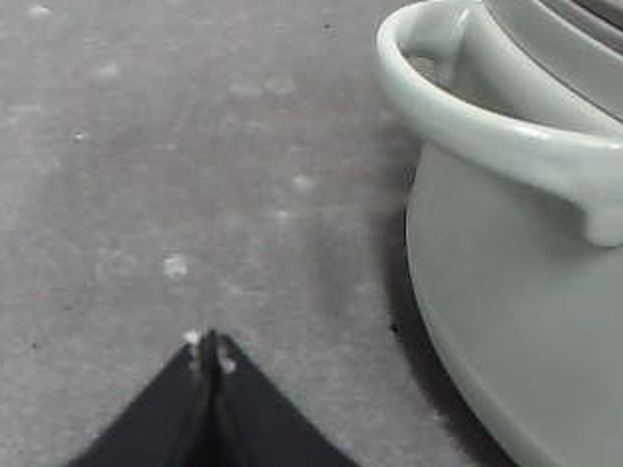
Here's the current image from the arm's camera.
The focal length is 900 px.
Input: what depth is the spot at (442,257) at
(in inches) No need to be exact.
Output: ~10 inches.
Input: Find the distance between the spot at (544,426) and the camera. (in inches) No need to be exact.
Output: ~9 inches.
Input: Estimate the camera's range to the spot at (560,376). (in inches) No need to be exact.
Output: ~9 inches.
